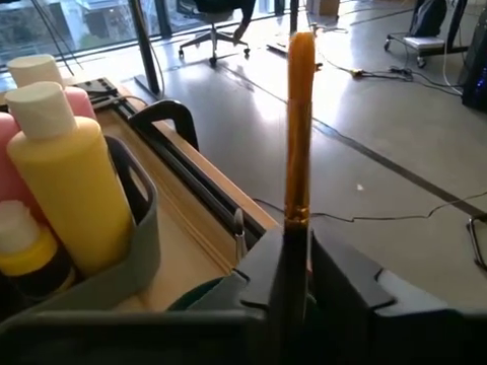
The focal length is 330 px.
Left or right of the claw is the yellow bottle located at 57,151?
Answer:
left
Left or right of the claw is the tall pink bottle located at 32,69?
Answer:
left
What forward distance along the gripper's axis separates the fingertips from the yellow bottle located at 57,151?
Answer:
79 mm
By how much should the gripper move forward to bring its tips level with the tall pink bottle located at 32,69?
Answer:
123 mm
In the gripper's frame of reference, is the tall pink bottle located at 32,69 up or down from the jaws' axis, and how much?
Answer:
up by 50 mm
